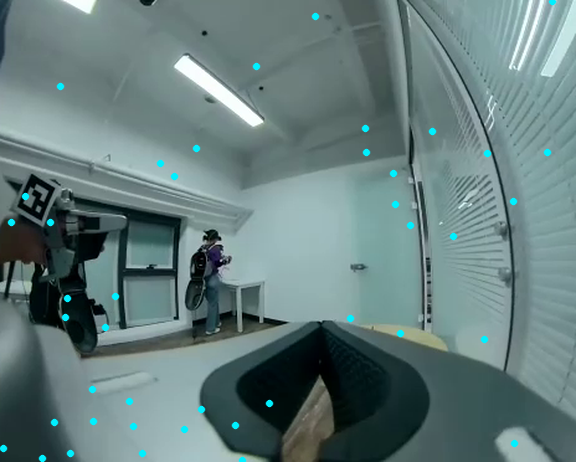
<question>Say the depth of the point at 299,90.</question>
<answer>Approximately 2.23 metres</answer>
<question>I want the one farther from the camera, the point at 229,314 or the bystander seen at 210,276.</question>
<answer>The point at 229,314</answer>
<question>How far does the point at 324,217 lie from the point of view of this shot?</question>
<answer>Approximately 2.62 metres</answer>
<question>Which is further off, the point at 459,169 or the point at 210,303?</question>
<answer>The point at 210,303</answer>
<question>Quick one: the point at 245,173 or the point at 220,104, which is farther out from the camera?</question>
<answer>The point at 245,173</answer>
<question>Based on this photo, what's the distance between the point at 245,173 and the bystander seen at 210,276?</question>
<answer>Approximately 2.10 metres</answer>
